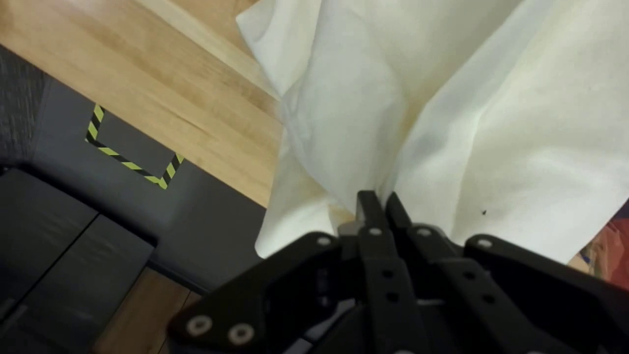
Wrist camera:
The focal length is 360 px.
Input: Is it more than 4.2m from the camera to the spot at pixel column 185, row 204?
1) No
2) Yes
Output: 1) No
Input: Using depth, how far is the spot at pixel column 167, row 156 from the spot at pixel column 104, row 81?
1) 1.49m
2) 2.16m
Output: 1) 1.49m
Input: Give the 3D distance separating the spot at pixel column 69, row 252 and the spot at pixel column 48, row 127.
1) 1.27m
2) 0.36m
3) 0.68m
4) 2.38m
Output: 3) 0.68m
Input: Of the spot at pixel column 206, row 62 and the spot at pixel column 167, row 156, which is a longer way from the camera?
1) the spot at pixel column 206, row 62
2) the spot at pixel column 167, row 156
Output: 2) the spot at pixel column 167, row 156
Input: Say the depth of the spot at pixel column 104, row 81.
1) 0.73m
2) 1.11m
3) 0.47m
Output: 3) 0.47m
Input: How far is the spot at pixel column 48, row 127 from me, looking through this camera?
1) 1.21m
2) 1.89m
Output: 2) 1.89m
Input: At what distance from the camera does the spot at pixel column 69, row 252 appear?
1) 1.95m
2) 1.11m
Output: 1) 1.95m
